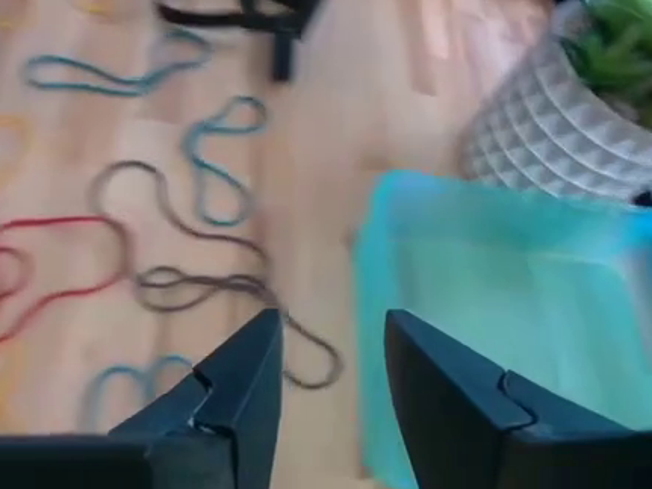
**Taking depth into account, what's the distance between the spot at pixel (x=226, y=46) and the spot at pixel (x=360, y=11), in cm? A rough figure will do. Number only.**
15

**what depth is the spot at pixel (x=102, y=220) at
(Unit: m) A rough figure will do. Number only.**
0.31

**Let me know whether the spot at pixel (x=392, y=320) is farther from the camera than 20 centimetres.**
no

